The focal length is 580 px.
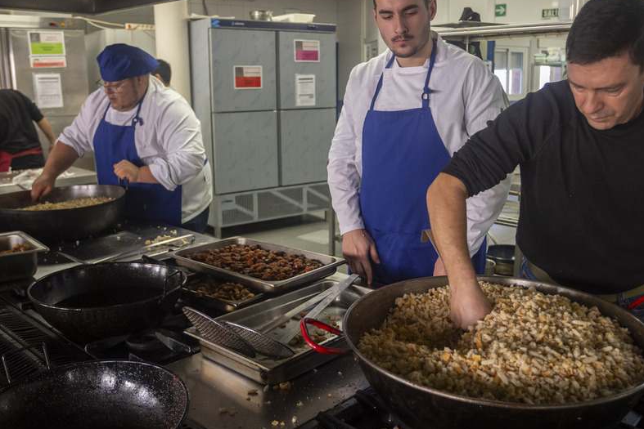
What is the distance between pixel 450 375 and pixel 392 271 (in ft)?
4.10

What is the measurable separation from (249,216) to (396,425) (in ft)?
18.4

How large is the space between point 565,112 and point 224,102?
16.4ft

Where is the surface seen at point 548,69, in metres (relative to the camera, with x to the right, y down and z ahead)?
(2.98, -1.91, 7.36)

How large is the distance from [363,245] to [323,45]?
4.93 metres

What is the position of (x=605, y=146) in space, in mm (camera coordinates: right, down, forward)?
(757, -181, 1496)

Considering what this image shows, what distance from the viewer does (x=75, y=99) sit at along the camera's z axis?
6374 millimetres

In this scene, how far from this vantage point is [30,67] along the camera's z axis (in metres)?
6.03

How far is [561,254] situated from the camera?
64.6 inches

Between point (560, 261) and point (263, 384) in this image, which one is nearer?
point (263, 384)

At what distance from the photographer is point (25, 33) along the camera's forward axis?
19.5 feet

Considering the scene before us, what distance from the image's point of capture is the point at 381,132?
86.7 inches

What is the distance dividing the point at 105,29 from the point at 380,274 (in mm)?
5340

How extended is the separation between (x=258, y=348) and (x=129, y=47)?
2056 mm

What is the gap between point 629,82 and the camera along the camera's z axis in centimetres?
126

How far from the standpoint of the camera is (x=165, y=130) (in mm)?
2910

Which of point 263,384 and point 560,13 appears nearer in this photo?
point 263,384

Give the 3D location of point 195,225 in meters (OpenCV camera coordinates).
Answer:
(-0.67, 0.06, 3.13)

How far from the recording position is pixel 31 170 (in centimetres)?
451

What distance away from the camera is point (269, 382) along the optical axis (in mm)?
1278

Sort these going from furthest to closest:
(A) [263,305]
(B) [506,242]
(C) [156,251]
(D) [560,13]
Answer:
(B) [506,242] > (D) [560,13] > (C) [156,251] > (A) [263,305]

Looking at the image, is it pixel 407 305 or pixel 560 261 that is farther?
pixel 560 261

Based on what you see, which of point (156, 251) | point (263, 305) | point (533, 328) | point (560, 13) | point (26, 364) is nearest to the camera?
point (533, 328)
